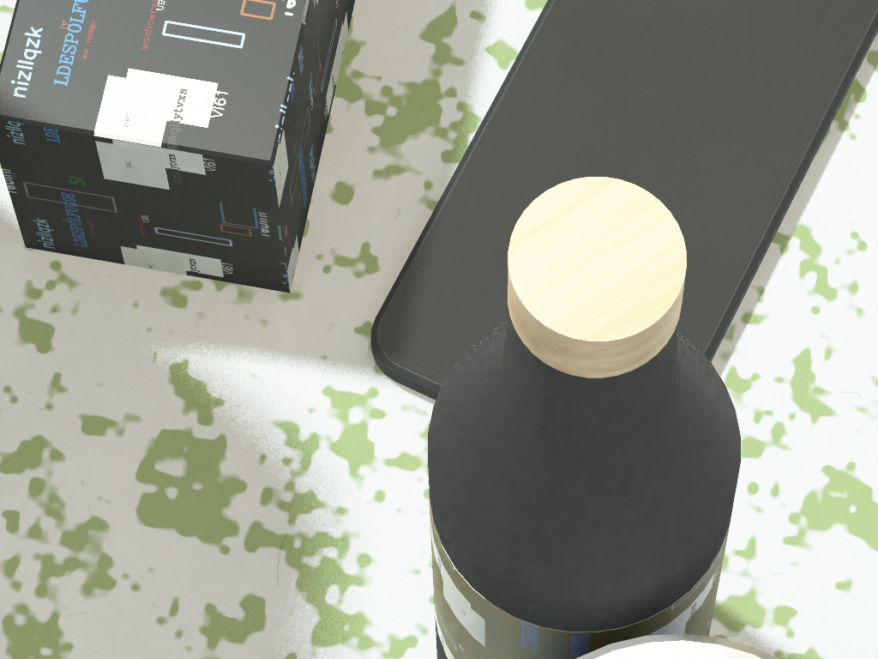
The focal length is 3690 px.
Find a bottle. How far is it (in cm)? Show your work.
Position in the image: (581, 444)
Endpoints: (431, 417), (736, 417)
Apparent span = 736 - 431 = 305 px
Physical span: about 5.8 cm
Distance = focal length * physical span / apparent span = 3690 * 5.8 / 305 = 70.2 cm
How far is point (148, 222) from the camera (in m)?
0.841
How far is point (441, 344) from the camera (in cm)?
85.2
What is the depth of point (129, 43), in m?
0.808
